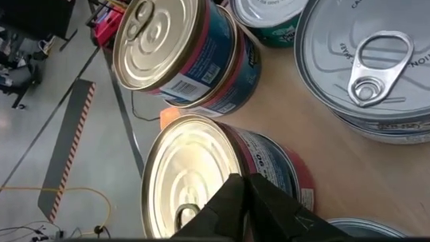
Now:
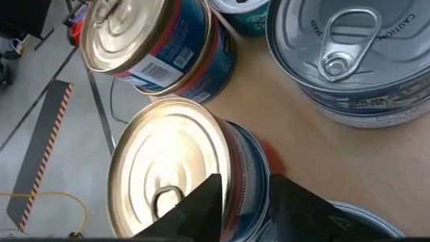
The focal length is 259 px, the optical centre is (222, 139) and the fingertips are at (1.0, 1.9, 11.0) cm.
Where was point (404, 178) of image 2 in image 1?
out of view
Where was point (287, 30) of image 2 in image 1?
[316, 51]
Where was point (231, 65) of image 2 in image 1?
[256, 76]
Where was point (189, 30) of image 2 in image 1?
[216, 48]
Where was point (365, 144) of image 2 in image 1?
[394, 161]
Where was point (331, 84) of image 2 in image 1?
[361, 109]
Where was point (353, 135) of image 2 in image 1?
[383, 151]
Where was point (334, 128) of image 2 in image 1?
[362, 143]
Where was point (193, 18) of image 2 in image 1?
[221, 37]
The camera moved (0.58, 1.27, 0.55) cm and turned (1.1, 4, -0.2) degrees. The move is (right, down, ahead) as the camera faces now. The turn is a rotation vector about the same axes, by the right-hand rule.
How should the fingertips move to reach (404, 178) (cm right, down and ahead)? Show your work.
Match in image 1: out of view, so can't triangulate
Depth ≈ 13.4 cm
Right of the camera ≈ 9.6 cm
Down from the camera ≈ 2.1 cm
From the fingertips = (right, down, depth) - fingertips = (9.6, 2.1, 13.4) - (1.0, 1.9, 11.0) = (8.6, 0.2, 2.4) cm
Is that point where the fingertips would close? no
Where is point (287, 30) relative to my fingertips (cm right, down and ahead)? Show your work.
Match in image 1: (316, 51)
Lens distortion: small
Corrected for the turn = (316, 51) rotated by (-1.1, -4, 0.2) degrees = (296, 59)
Disparity in y = 59 - 30 = 29 px
Pixels from centre = 59 - 139 = -80 px
Depth = (focal length · move down - pixels from centre · move ahead) / disparity = (259 · 1.27 - (-80) · 0.55) / 29 = (328.93 - (-44)) / 29 = 372.93 / 29 = 12.9 cm
Right of the camera = (x - centre x) · depth / focal length = (287 - 222) · 12.9 / 259 = 3.2 cm
Down from the camera = (y - centre y) · depth / focal length = (30 - 139) · 12.9 / 259 = -5.4 cm
From the fingertips = (right, down, depth) - fingertips = (3.2, -5.4, 12.9) - (1.0, 1.9, 11.0) = (2.2, -7.3, 1.9) cm
Is that point where the fingertips would close? no
